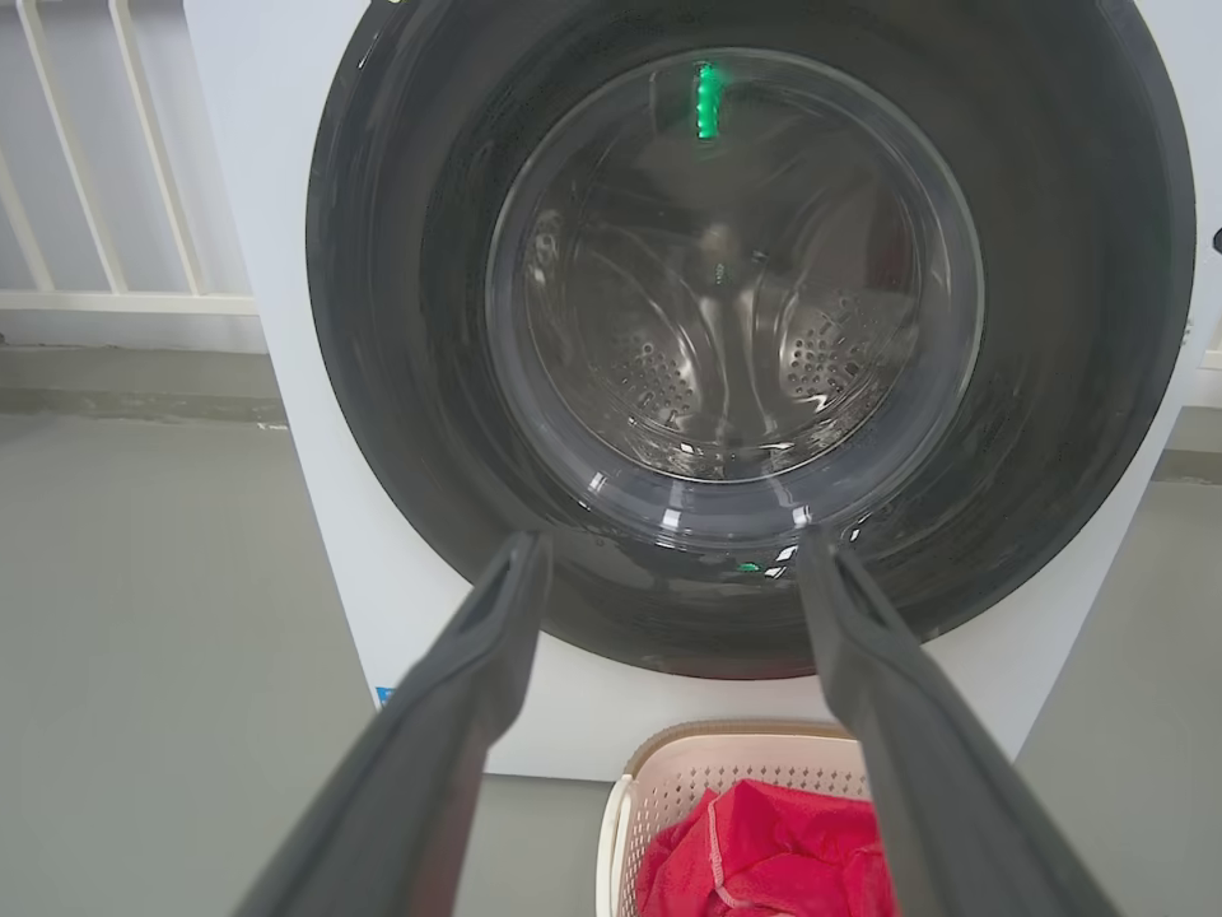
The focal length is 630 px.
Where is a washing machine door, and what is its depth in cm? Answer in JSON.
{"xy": [393, 383], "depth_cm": 37.6}
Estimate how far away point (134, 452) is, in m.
1.182
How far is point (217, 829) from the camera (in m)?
0.557
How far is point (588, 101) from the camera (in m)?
0.329
